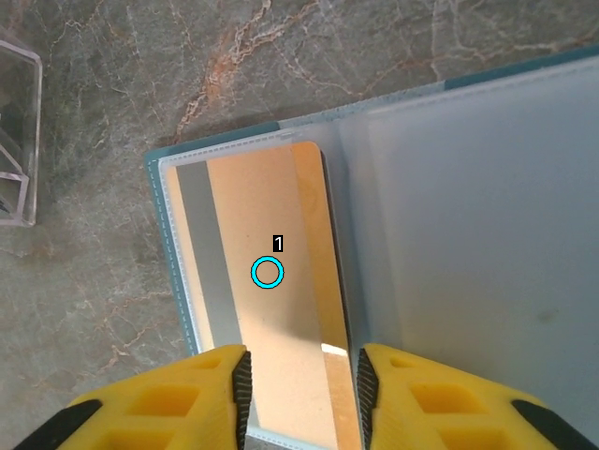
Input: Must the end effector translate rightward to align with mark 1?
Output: Nope
